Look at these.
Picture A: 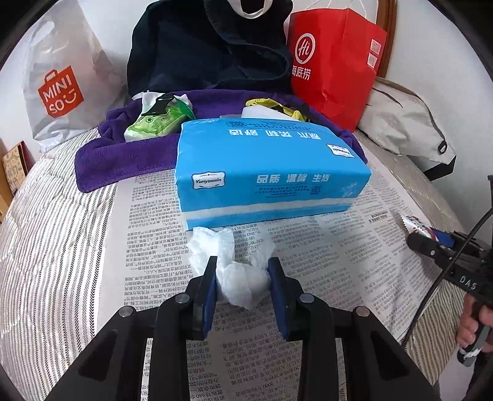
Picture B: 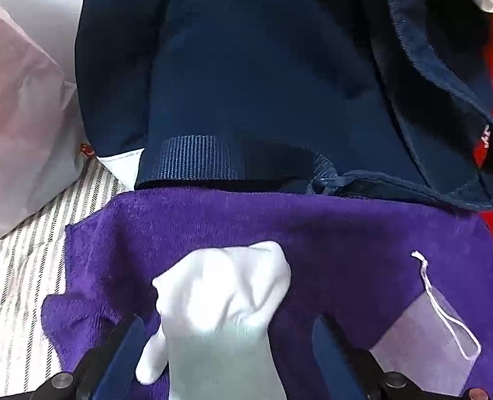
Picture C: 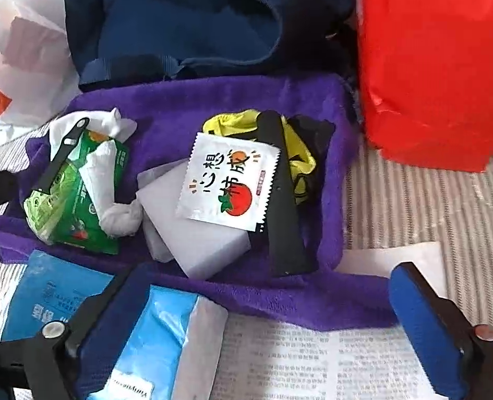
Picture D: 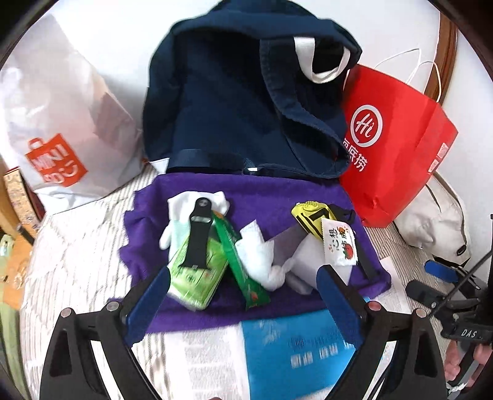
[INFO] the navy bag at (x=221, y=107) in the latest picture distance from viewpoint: 29 cm
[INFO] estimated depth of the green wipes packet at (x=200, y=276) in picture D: 18 cm
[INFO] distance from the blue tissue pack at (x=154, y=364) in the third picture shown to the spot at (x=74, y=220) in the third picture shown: 15 cm
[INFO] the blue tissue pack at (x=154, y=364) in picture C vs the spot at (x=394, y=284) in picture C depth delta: 5 cm
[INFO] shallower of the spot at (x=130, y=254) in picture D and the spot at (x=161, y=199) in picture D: The spot at (x=130, y=254) in picture D
